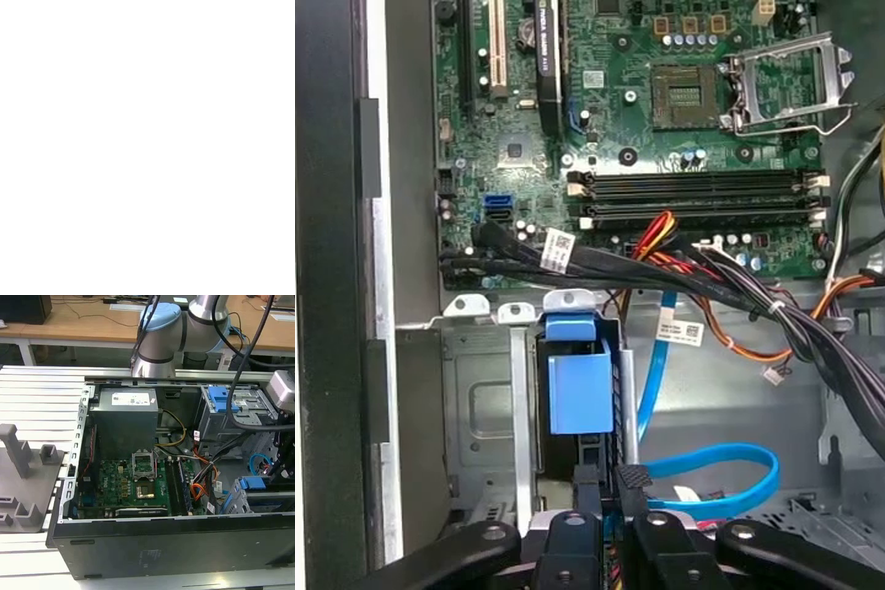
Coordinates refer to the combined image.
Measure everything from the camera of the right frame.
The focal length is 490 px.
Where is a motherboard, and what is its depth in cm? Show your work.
Pixel: (678, 111)
Edges: (437, 138), (819, 138)
Apparent size = 819 - 437 = 382 px
True size ≈ 24.1 cm
Depth = focal length × true size / apparent size = 490 × 24.1 / 382 = 30.9 cm
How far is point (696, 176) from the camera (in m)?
0.301
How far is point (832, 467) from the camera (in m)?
0.319
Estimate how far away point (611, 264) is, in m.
0.232
